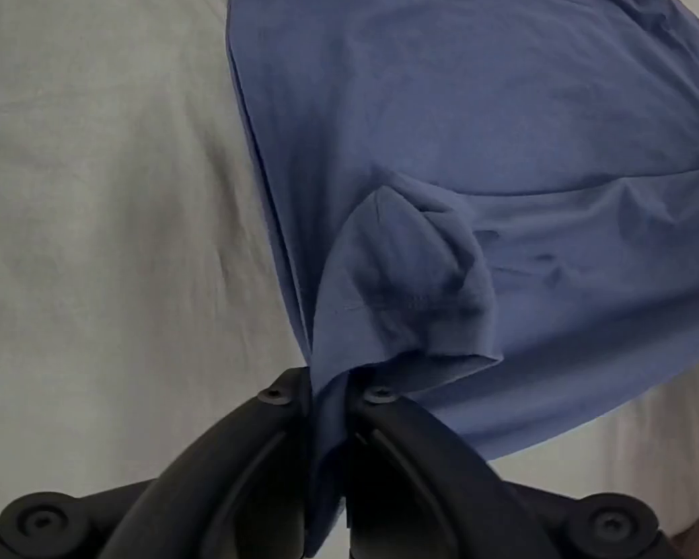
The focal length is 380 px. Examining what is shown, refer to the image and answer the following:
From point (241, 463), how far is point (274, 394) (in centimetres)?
2.8

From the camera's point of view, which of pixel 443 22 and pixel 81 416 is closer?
pixel 81 416

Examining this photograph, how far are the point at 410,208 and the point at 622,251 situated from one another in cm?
14.5

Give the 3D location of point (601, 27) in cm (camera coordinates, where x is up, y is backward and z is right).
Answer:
(21.5, -25.0, 24.1)

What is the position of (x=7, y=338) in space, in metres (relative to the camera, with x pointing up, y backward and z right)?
(-0.041, -0.146, -0.175)

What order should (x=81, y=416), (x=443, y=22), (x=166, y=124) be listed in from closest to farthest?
(x=81, y=416)
(x=166, y=124)
(x=443, y=22)

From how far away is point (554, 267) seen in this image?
0.616 ft

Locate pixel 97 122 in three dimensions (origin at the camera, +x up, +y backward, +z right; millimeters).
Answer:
(82, -171, -142)

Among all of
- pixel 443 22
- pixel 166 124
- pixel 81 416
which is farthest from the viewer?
pixel 443 22

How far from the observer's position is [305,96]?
187 millimetres

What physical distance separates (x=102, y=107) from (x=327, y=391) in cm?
19.7

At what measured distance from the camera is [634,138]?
0.222m

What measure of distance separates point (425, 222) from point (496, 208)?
0.048 meters

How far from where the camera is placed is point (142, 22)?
0.184 m

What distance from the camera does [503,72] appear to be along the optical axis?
0.700 feet

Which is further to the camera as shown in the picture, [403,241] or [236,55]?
[236,55]

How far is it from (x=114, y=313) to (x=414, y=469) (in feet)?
0.506

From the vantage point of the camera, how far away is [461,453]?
0.240 feet

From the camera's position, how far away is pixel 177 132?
177 millimetres

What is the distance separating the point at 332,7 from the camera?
20.4cm

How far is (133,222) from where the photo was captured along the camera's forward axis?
16.8cm

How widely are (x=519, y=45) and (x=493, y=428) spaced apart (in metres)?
0.248

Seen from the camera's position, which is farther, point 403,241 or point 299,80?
point 299,80
